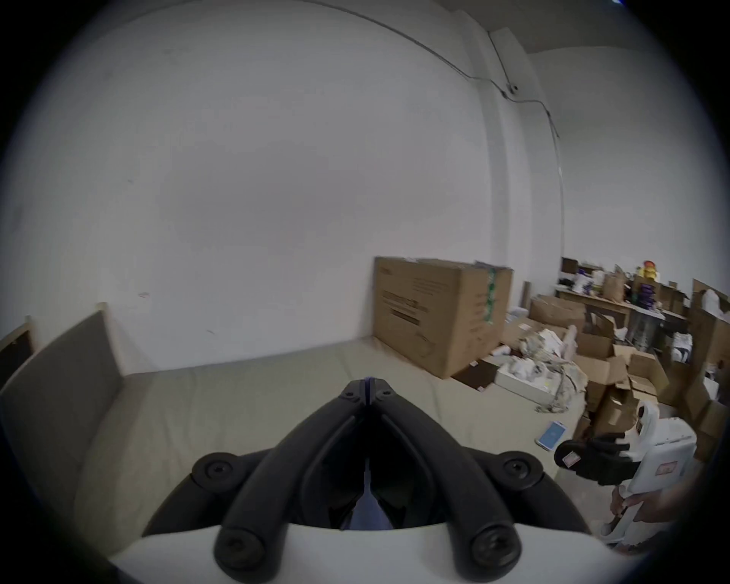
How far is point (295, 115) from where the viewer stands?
852 millimetres

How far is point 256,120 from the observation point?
75.8 centimetres

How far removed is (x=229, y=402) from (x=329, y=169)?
46.42 inches

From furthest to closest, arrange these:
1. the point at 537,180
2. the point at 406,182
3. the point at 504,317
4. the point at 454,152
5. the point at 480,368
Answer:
the point at 537,180, the point at 454,152, the point at 406,182, the point at 504,317, the point at 480,368

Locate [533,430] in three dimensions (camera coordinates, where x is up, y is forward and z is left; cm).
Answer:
(-47.1, 48.9, -57.4)

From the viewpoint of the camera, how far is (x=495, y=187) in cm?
186.2

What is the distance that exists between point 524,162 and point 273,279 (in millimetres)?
3124

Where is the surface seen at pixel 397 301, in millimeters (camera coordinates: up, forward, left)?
(-45, 1140, -169)

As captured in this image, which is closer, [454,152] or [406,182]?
[406,182]

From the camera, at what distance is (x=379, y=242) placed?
4.217 ft

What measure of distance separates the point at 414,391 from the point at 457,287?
446 millimetres

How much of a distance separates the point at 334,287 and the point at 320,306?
0.128m

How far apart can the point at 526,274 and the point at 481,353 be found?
2033 millimetres

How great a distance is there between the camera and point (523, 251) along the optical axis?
214.1 cm

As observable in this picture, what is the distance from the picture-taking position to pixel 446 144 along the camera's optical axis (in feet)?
4.707

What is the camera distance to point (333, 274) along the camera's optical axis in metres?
1.168

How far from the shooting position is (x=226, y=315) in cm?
89.7

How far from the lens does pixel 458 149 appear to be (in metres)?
1.525

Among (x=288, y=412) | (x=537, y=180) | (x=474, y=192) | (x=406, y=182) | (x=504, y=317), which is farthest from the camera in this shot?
(x=537, y=180)

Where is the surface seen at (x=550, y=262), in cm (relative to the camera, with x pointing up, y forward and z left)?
(37.4, 200.7, -228.4)

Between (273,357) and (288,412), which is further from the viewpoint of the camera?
(273,357)

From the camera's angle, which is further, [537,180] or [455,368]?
[537,180]

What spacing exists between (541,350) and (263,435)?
1322mm
